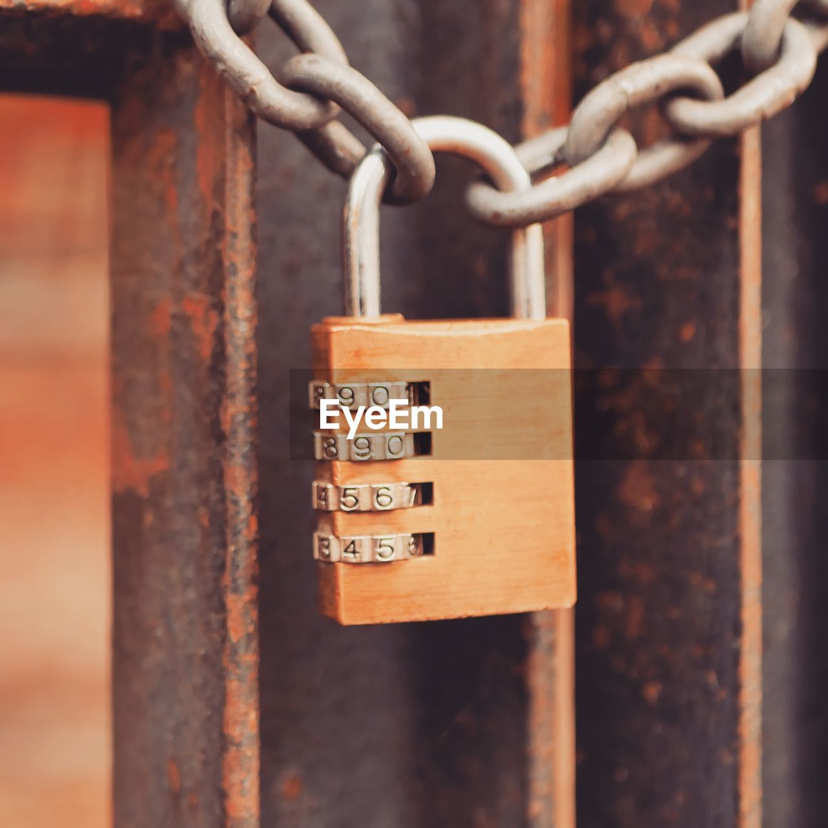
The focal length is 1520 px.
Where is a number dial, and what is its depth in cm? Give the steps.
Position in the image: (366, 497)
Edge pixels: (313, 497), (422, 495)
Apparent span = sqrt((422 - 313)**2 + (497 - 495)**2) = 109 px
Physical span ~ 1.7 cm
Distance from the camera = focal length * physical span / apparent span = 1520 * 1.7 / 109 = 23.7 cm
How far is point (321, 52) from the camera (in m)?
0.23
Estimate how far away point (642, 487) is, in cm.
26.2
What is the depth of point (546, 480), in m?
0.24
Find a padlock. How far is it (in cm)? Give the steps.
Position in the image: (463, 469)
Edge pixels: (438, 117), (442, 618)
Apparent span = sqrt((442 - 438)**2 + (618 - 117)**2) = 501 px
Physical span ~ 7.8 cm
Distance from the camera = focal length * physical span / apparent span = 1520 * 7.8 / 501 = 23.7 cm
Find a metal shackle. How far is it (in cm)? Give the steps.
Position in the image: (372, 200)
Edge pixels: (345, 224), (538, 224)
Apparent span = 538 - 345 = 193 px
Physical span ~ 3.0 cm
Distance from the camera = focal length * physical span / apparent span = 1520 * 3.0 / 193 = 23.6 cm
